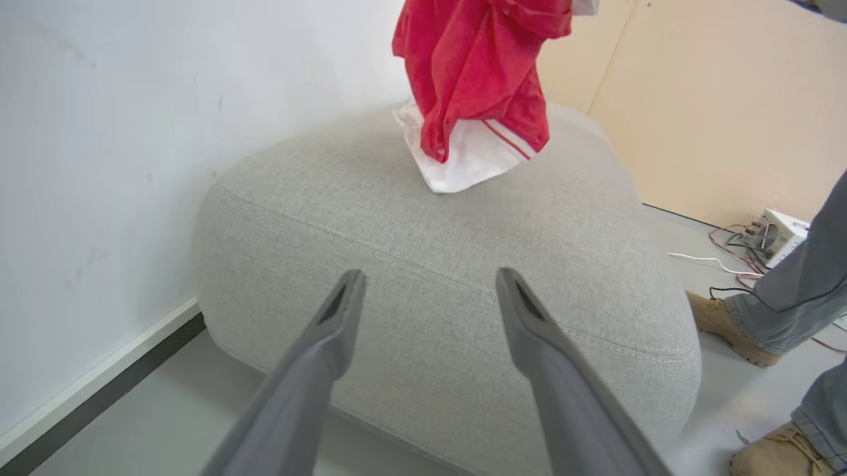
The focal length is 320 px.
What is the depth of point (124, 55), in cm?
31.7
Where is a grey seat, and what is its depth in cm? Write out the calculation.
Pixel: (370, 199)
Edges: (196, 292), (684, 294)
Size in the image = sqrt((684 - 196)^2 + (294 - 292)^2) = 488 px
True size ≈ 52.4 cm
Distance = focal length * true size / size in the image = 320 * 52.4 / 488 = 34.4 cm
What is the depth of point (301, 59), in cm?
55.9
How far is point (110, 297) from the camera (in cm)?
39.0
